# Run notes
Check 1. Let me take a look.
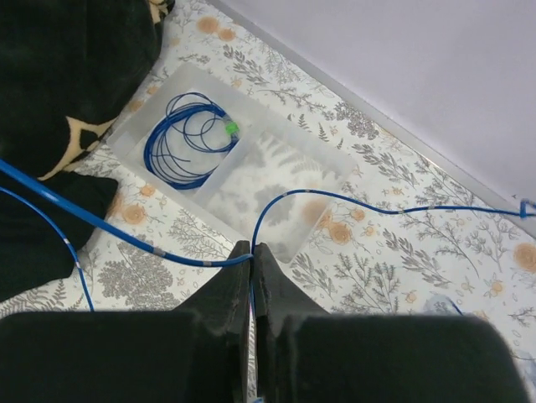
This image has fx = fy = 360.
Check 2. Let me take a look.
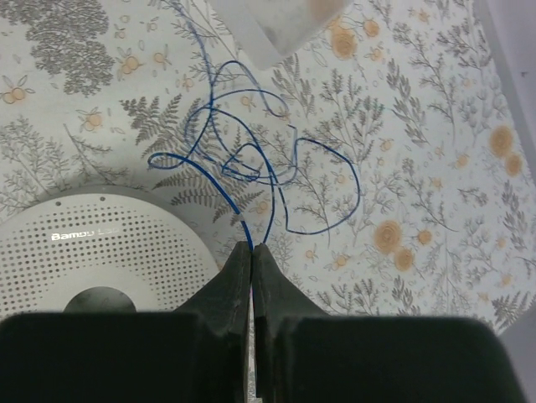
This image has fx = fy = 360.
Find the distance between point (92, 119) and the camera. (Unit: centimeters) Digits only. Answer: 31.3
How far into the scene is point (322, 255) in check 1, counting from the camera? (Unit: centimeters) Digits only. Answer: 48.5
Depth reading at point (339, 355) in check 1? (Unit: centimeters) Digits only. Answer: 3.1
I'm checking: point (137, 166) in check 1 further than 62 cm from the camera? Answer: no
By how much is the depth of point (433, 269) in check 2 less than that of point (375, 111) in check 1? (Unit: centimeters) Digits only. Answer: 10.8
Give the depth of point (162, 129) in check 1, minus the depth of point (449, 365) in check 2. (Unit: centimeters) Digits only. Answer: 50.4
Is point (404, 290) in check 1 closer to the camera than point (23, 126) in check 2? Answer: no
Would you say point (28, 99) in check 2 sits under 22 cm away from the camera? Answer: no
